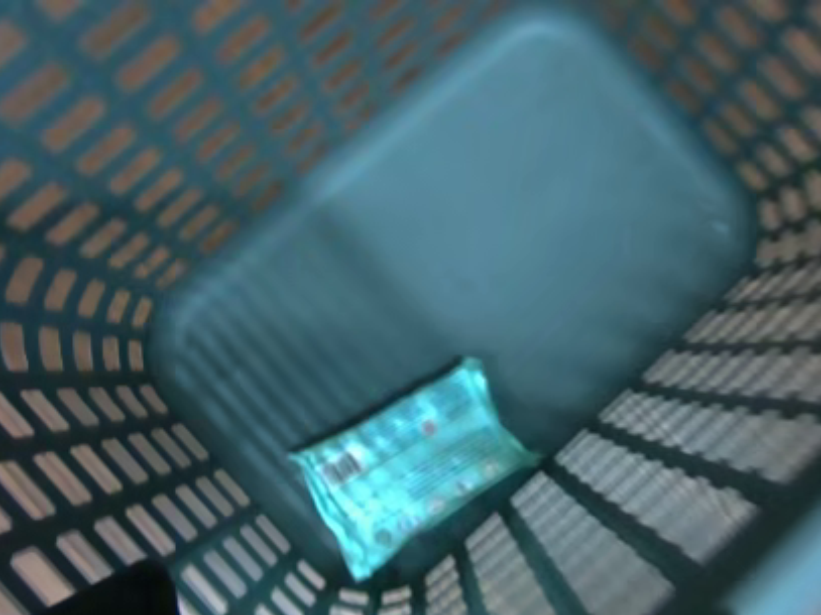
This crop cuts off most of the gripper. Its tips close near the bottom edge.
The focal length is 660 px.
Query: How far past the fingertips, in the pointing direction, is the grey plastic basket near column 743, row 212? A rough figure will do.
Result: 35 cm ahead.
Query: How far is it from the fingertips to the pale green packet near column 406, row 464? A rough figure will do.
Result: The gap is 30 cm.
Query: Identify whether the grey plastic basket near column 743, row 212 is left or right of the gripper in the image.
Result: Looks like right.
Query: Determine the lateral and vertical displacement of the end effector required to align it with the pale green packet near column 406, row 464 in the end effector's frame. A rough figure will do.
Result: Shift 6 cm left and 15 cm down.
